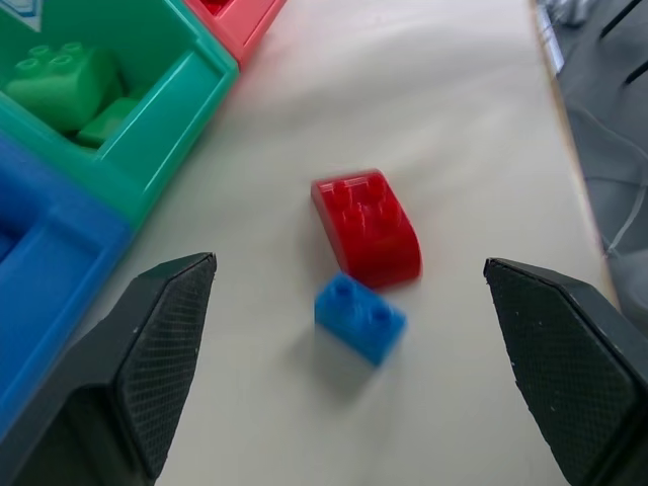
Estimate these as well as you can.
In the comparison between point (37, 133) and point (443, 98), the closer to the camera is point (37, 133).
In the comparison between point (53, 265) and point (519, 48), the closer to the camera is point (53, 265).
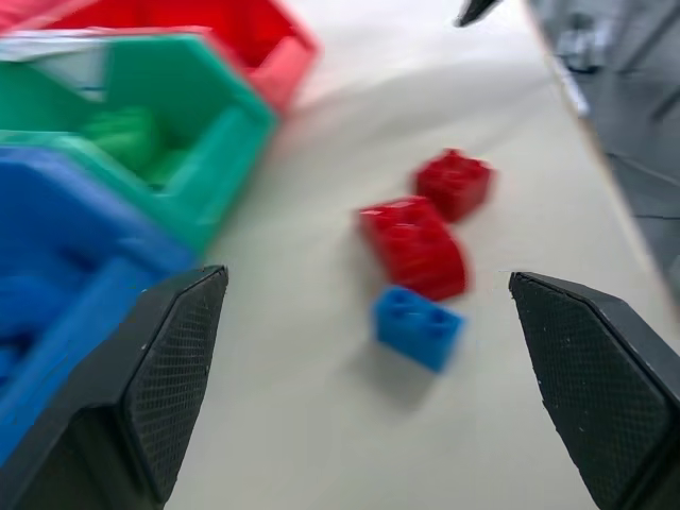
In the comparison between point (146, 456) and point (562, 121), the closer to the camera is point (146, 456).
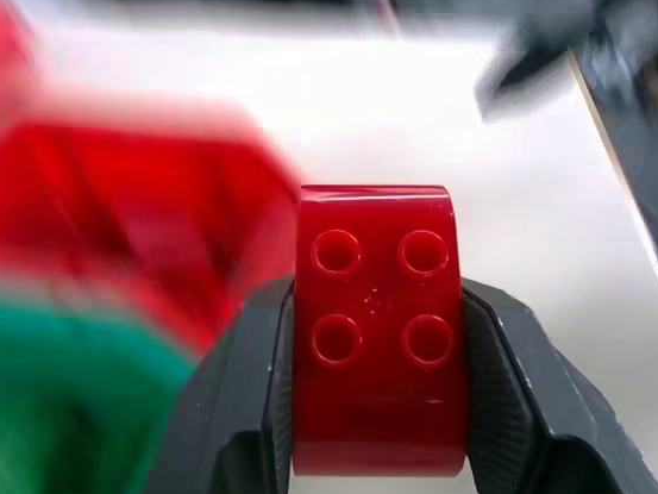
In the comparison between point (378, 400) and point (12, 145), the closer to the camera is point (378, 400).
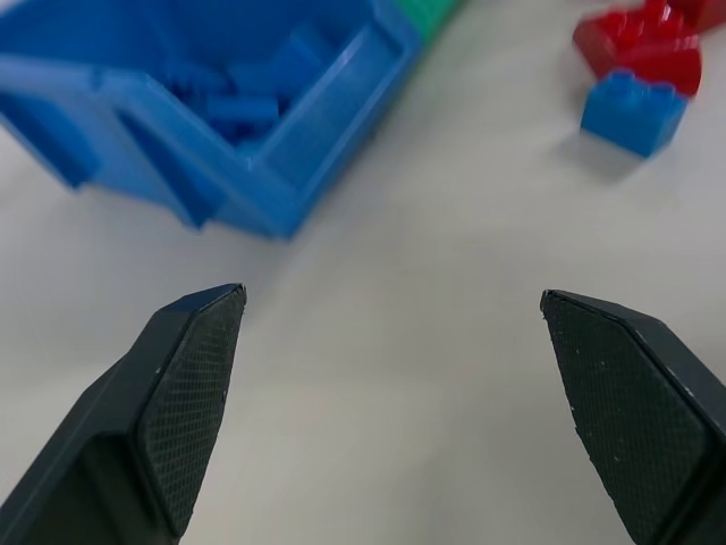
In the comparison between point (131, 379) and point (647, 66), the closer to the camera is point (131, 379).
